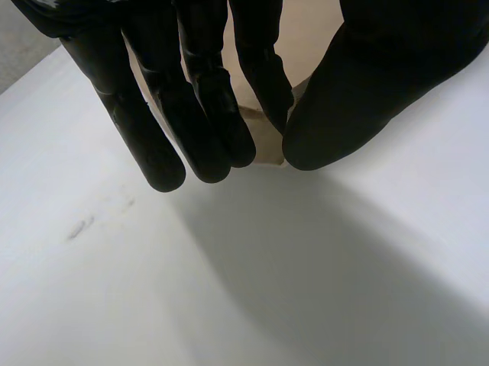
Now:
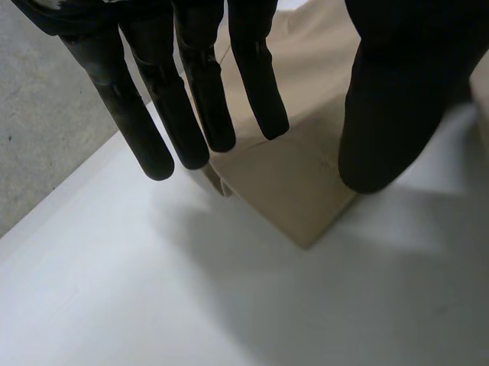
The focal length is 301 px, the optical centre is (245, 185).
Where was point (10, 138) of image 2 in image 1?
out of view
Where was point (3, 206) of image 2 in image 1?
[17, 54]
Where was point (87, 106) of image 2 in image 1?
out of view
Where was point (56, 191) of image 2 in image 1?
[60, 49]
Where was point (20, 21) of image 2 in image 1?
out of view
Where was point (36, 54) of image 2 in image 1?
out of view
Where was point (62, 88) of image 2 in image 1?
out of view
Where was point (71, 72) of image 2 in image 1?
out of view
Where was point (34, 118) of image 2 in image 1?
out of view
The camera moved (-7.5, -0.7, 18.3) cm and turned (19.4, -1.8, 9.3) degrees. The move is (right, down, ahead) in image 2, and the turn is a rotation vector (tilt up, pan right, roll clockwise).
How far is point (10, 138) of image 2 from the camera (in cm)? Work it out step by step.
Same point in image 1: out of view, so can't triangulate
Depth by eye ≈ 47.1 cm
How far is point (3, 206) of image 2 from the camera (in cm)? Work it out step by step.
Same point in image 1: (17, 54)
Lens distortion: small
Corrected for the turn = (17, 54) rotated by (-19.4, 1.8, -9.3) degrees = (36, 198)
Shift in x = 36 − 3 = 33 px
Pixels from centre = 36 − 245 = -209 px
Depth = (focal length × move right − pixels from centre × move ahead) / shift = (301 × (-7.5) − (-209) × 18.3) / 33 = (-2257.5 − (-3824.7)) / 33 = 1567.2 / 33 = 47.5 cm
